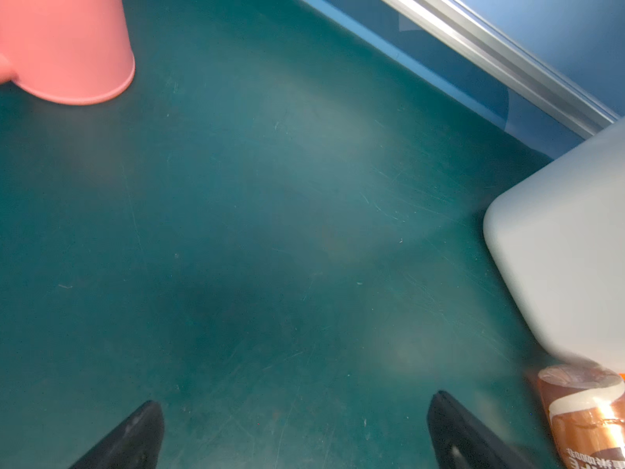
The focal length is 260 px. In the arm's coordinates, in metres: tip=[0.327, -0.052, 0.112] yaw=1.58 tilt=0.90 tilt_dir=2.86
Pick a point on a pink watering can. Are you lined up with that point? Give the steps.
Pink watering can: pixel (58, 44)
Where the gripper would land if it went straight down: (242, 382)
Gap right in the picture ≈ -0.137 m
Gap up in the picture ≈ 0.189 m
Picture right, in the arm's axes = (cos(yaw), sin(yaw)) = (cos(1.58), sin(1.58)) = (-0.009, 1.000)
Picture up, in the arm's axes = (-sin(yaw), cos(yaw)) = (-1.000, -0.009)
Move = gap right × picture right + gap up × picture up = -0.137 × (-0.009, 1.000) + 0.189 × (-1.000, -0.009) = (-0.188, -0.139) m
Target = tip + move = (0.327, -0.052) + (-0.188, -0.139) = (0.139, -0.191) m
Length of the move = √((-0.188)² + (-0.139)²) = 0.234 m
Lined up (within 0.02 m)? 0.234 ≥ 0.02, so no
